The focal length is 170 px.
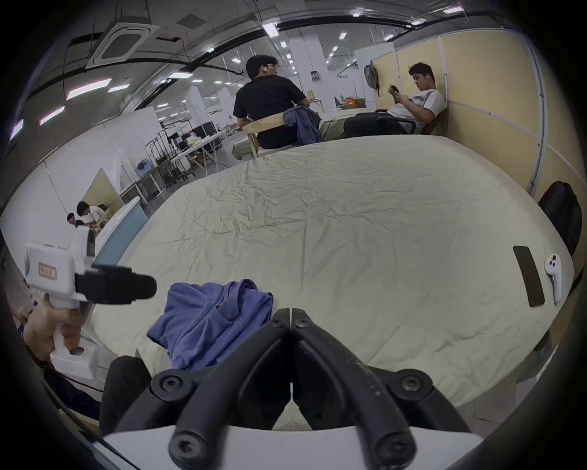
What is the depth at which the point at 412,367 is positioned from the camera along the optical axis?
0.507ft

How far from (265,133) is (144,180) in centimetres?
467.0

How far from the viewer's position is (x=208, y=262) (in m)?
0.418

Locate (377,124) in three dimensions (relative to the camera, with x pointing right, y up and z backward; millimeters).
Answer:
(651, 871, -1075)

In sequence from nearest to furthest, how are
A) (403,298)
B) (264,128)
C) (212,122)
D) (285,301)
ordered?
(403,298)
(285,301)
(264,128)
(212,122)

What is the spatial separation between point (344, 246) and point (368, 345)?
0.644ft

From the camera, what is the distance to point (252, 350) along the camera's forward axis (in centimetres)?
6.4

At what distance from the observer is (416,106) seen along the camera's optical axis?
856 mm

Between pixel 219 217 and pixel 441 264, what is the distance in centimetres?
64.0

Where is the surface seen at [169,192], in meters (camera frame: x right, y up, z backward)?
(-3.097, 1.082, -3.518)

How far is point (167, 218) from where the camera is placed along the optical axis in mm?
751

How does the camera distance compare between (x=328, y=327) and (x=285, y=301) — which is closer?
(x=328, y=327)

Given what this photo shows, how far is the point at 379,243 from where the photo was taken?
12.77 inches

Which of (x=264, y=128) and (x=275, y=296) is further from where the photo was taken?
(x=264, y=128)

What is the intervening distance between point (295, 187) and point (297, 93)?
973mm

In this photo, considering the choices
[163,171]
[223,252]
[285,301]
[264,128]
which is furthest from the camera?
[163,171]

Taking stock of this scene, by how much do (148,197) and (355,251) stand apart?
587.1cm

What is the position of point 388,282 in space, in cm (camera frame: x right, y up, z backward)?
(16.1, -8.0, -26.2)

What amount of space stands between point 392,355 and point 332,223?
0.987ft

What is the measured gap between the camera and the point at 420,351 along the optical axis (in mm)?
165

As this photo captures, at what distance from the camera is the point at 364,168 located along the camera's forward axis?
1.875 ft

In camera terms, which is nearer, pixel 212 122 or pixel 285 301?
pixel 285 301

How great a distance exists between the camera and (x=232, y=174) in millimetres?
902
